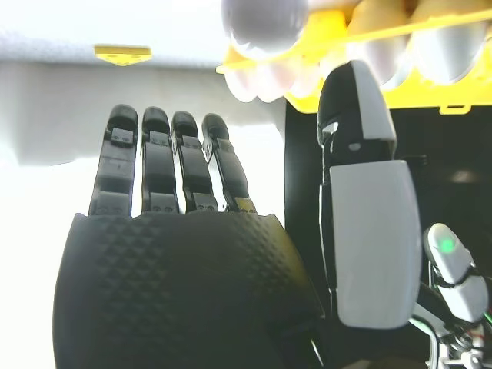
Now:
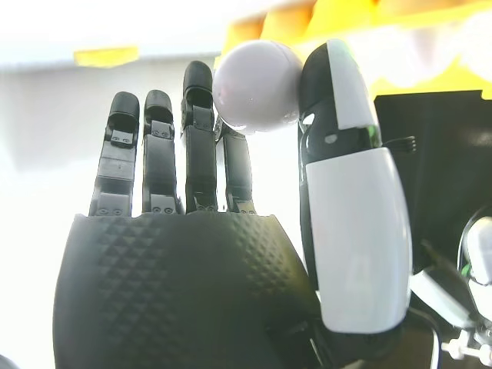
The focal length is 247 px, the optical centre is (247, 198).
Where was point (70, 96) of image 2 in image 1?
[81, 89]
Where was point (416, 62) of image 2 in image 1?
[377, 71]
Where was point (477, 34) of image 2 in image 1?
[418, 48]
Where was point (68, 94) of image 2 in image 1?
[79, 88]
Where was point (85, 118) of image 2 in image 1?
[92, 111]
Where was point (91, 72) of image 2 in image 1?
[103, 71]
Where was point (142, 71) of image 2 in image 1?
[149, 75]
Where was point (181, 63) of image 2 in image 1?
[183, 72]
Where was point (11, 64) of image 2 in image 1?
[37, 52]
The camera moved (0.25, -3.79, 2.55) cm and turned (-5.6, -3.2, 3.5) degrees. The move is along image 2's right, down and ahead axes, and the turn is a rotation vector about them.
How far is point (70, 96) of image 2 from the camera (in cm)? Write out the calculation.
Same point in image 1: (81, 89)
Lens distortion: too large to triangulate
Estimated depth ≈ 28.9 cm
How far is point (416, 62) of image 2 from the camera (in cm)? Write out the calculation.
Same point in image 1: (377, 71)
Lens distortion: too large to triangulate
Estimated depth ≈ 13.1 cm
